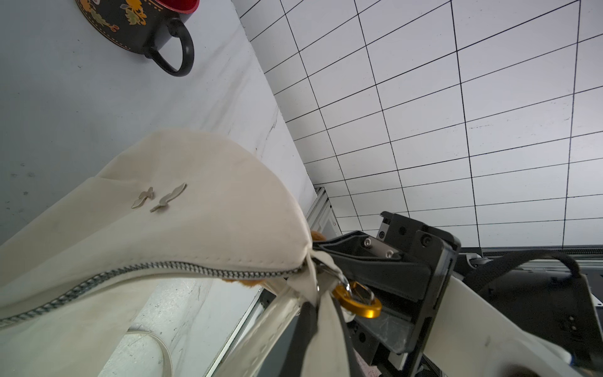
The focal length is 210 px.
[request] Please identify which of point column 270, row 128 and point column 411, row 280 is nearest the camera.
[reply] point column 411, row 280
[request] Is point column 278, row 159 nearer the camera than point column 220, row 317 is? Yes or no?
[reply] no
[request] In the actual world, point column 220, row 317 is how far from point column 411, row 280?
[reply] 0.375 metres or so.
